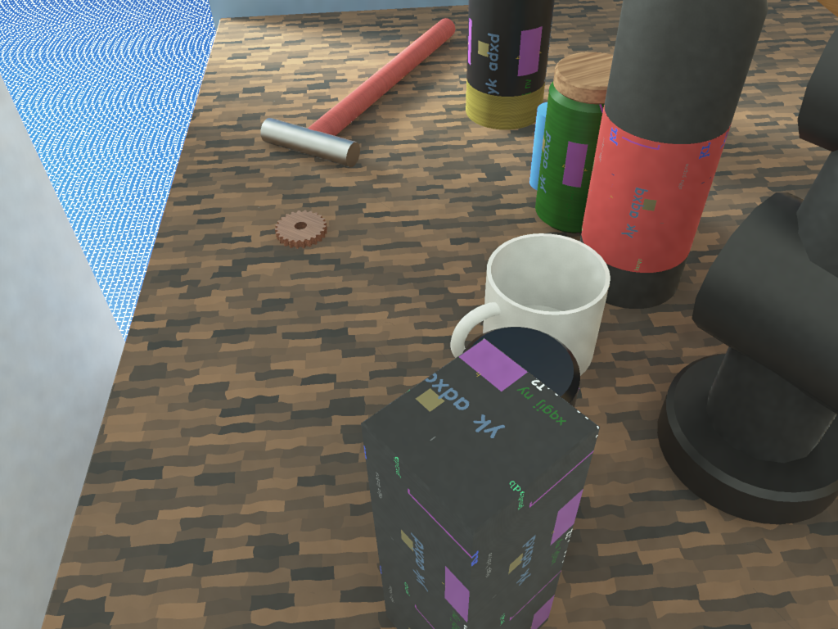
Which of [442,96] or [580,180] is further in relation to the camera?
[442,96]

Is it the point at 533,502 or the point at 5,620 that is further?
the point at 5,620

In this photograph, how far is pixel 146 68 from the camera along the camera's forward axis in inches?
99.74

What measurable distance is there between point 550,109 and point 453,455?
1.331ft

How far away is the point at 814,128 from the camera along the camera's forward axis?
345mm

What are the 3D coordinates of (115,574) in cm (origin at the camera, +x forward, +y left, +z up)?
(42.9, 18.5, -15.9)

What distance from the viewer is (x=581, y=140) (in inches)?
22.79

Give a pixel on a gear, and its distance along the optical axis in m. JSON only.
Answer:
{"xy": [299, 236], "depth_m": 0.646}

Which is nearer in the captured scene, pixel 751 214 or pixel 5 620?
pixel 751 214

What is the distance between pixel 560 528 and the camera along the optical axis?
0.31 m

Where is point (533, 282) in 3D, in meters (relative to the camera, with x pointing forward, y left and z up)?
(0.563, -0.091, 0.026)

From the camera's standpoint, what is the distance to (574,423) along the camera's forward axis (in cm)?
27.2

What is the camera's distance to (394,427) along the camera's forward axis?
27.2cm

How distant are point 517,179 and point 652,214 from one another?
0.22 meters

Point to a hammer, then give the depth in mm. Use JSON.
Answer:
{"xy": [353, 105], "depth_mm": 788}

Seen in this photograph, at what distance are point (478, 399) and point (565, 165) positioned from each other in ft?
1.22

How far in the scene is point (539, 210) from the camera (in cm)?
65.7

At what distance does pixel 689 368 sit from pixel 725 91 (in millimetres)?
185

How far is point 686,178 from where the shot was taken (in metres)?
0.49
